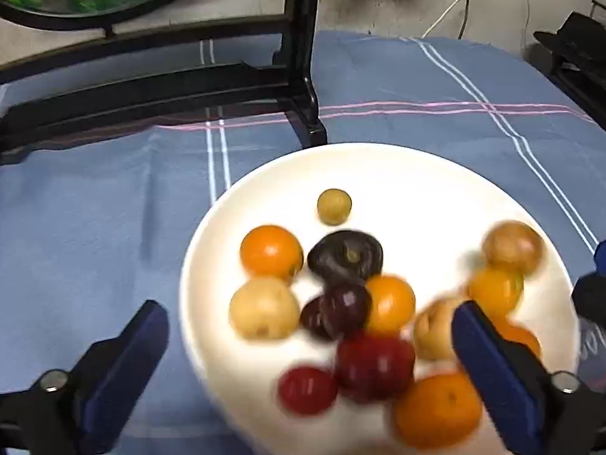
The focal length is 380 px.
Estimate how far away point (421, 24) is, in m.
1.01
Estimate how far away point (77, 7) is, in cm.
23.8
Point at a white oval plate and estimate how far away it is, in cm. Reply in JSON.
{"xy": [429, 209], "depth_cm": 28.6}
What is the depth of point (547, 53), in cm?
107.9
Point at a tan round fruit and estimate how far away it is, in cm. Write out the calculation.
Location: (265, 311)
Opposite edges: (229, 308), (299, 308)
Size in the image = 299 - 229 = 70 px
True size ≈ 3.8 cm
Distance = focal length × true size / size in the image = 380 × 3.8 / 70 = 20.6 cm
